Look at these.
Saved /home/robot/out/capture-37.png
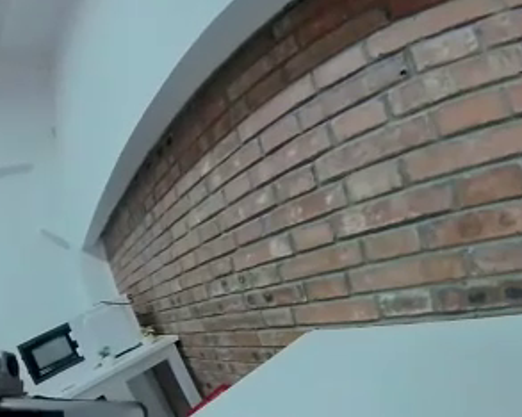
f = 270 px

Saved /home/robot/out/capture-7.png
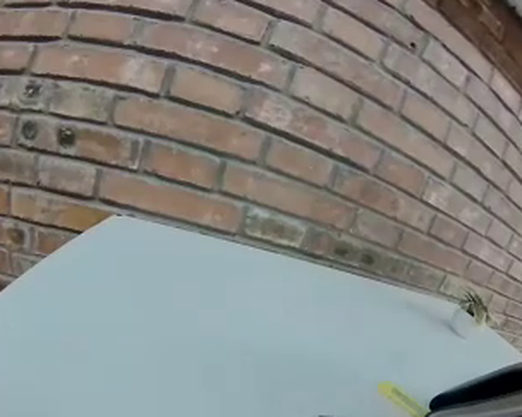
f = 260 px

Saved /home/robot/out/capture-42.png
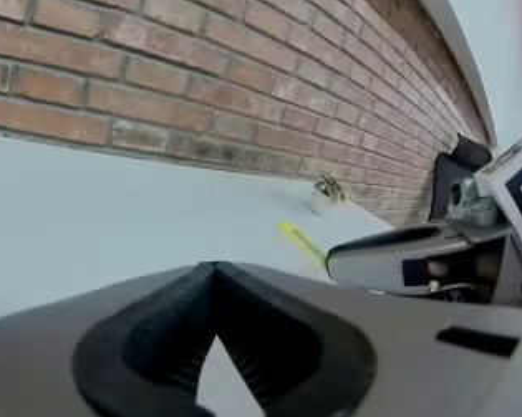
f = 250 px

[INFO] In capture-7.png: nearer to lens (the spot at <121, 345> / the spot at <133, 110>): The spot at <121, 345>.
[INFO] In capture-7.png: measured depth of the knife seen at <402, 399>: 16.3 cm.
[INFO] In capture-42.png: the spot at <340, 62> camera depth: 56.8 cm.
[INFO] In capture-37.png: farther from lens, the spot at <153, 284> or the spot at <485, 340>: The spot at <153, 284>.
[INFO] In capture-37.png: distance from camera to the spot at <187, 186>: 90.9 cm.
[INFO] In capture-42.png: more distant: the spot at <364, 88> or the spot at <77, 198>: The spot at <364, 88>.
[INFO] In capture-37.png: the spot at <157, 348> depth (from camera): 106.8 cm.
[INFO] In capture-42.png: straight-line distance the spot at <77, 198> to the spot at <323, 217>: 42.7 cm.
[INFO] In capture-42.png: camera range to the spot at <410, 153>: 106.3 cm.
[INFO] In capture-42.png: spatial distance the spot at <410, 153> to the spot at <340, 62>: 68.9 cm.
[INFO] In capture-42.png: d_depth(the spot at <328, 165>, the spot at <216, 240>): 43.2 cm.
